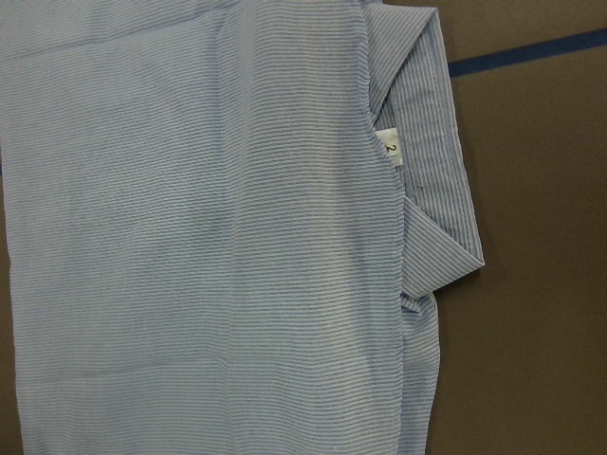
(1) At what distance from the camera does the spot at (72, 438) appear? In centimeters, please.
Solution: approximately 35.5 centimeters
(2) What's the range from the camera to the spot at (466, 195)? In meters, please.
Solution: approximately 0.271 meters
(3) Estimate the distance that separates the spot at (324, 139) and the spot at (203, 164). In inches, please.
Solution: approximately 3.8 inches
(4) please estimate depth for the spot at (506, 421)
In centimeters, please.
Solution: approximately 26.5 centimeters
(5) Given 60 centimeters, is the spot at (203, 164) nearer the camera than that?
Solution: yes
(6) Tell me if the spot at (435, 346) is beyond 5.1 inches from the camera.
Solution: yes
